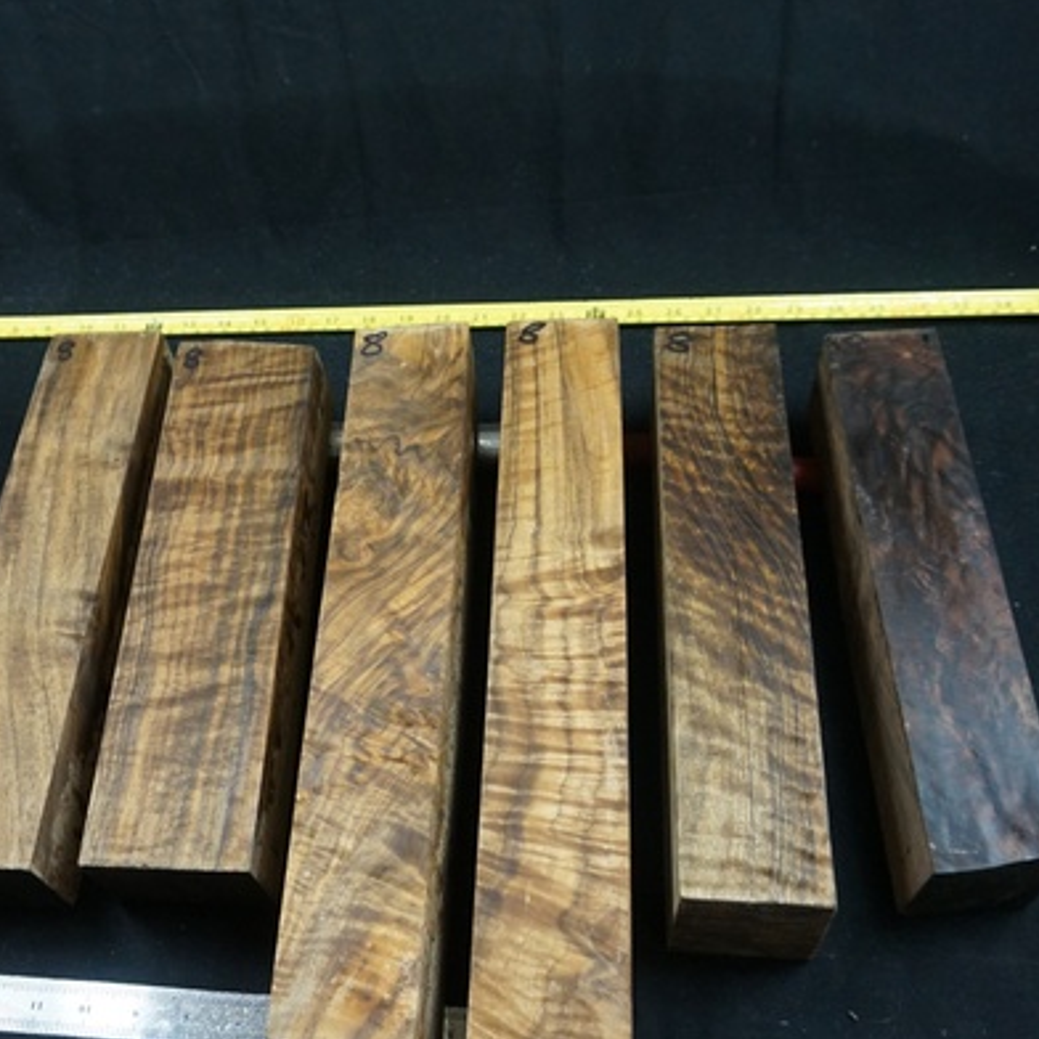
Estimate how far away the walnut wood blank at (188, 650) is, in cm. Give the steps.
Edge pixels: (266, 344), (174, 885)
Physical size ≈ 30.0 cm
Apparent size = √((266 − 174)² + (885 − 344)²) = 549 px
Focal length ≈ 1270 px
Depth = focal length × physical size ÷ apparent size = 1270 × 30.0 ÷ 549 = 69.4 cm
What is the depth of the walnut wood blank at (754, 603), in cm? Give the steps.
Edge pixels: (734, 325), (754, 956)
Physical size ≈ 32.3 cm
Apparent size = √((754 − 734)² + (956 − 325)²) = 631 px
Depth = focal length × physical size ÷ apparent size = 1270 × 32.3 ÷ 631 = 65.0 cm
